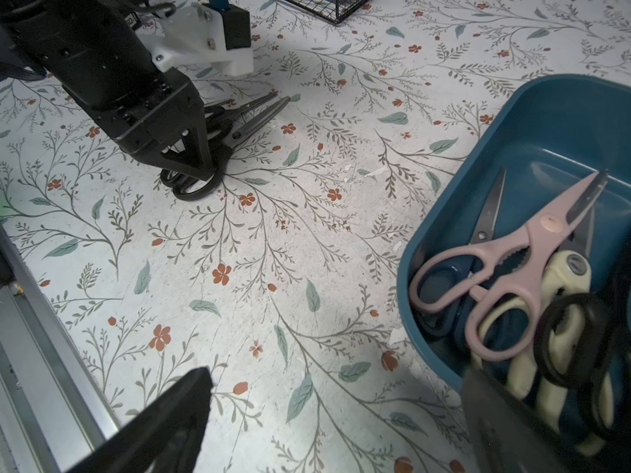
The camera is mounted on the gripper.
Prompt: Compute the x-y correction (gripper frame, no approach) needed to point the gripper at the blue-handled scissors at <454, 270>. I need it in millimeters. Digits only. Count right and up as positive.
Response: 90, -31

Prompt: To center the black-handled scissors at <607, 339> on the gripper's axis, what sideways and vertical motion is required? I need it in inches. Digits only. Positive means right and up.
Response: 6.6, -1.7

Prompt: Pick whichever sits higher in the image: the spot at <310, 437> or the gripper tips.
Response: the gripper tips

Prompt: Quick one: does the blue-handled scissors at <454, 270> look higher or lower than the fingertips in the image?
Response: higher

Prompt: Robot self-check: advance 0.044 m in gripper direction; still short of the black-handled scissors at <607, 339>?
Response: yep

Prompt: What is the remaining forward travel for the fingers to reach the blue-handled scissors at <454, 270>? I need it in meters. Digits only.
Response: 0.113

